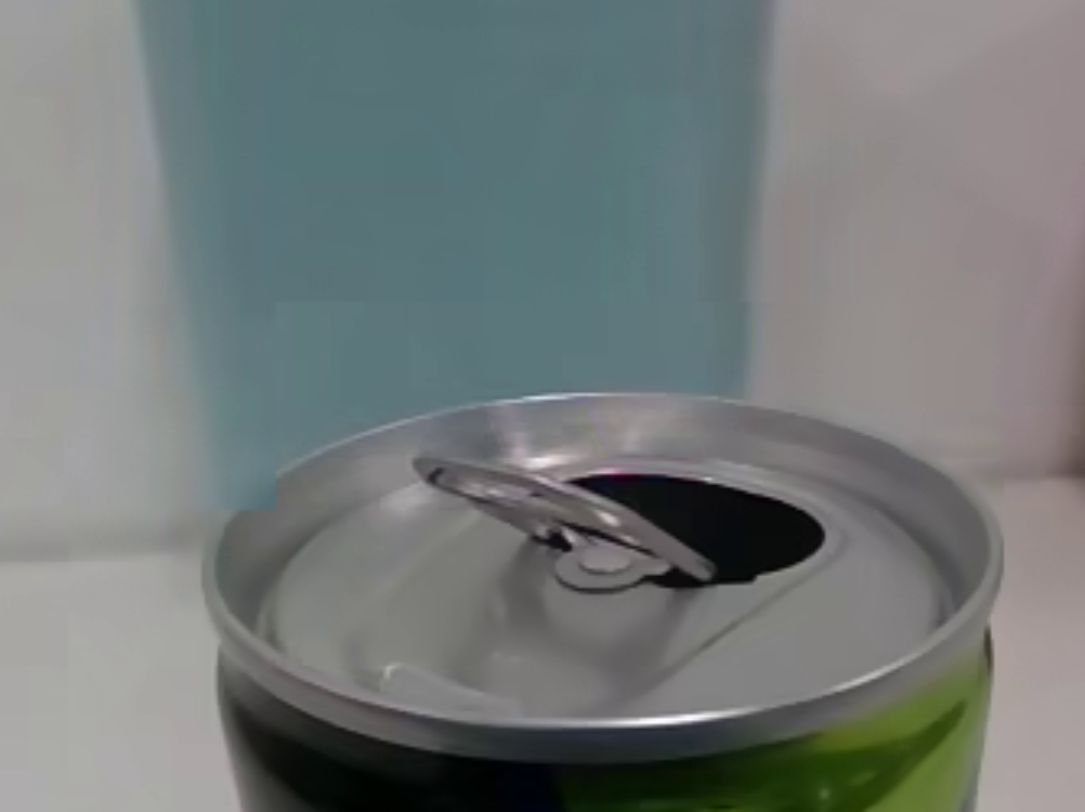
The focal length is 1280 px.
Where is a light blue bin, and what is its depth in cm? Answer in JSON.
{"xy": [371, 154], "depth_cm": 26.0}
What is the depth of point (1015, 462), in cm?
50.7
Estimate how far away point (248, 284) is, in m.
0.286
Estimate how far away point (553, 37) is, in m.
0.251
